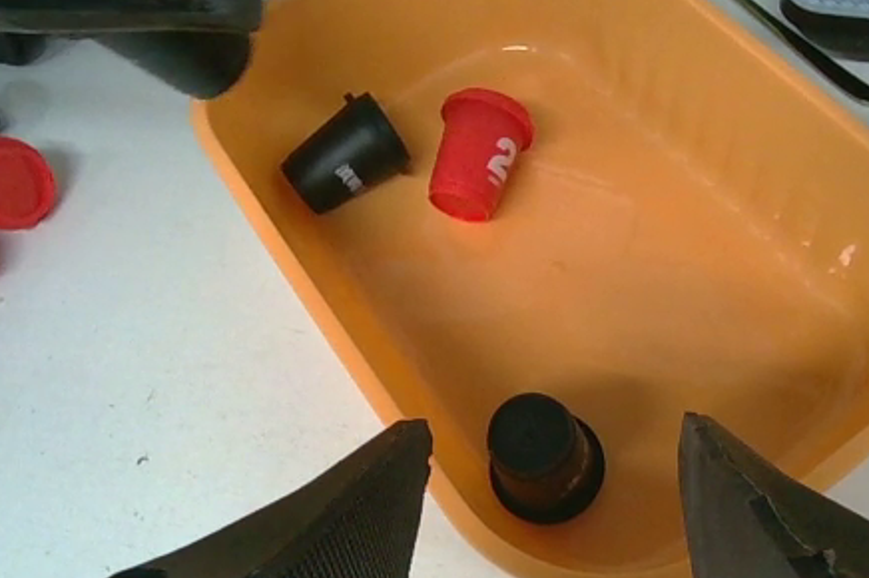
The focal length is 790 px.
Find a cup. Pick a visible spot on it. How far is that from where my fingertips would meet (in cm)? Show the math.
Where the fingertips would meet: at (524, 440), depth ≈ 14.9 cm
Cup: at (489, 130), depth ≈ 28.5 cm
Ahead = object depth - fingertip depth = 28.5 - 14.9 = 13.6 cm
Right of the fingertips ≈ -1.8 cm
Down from the fingertips ≈ -9.6 cm
Straight-line distance = √(ahead² + right² + down²) = √(13.6² + (-1.8)² + (-9.6)²) = 16.7 cm
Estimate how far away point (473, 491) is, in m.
0.221
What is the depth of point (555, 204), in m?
0.303
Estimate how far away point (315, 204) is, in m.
0.298
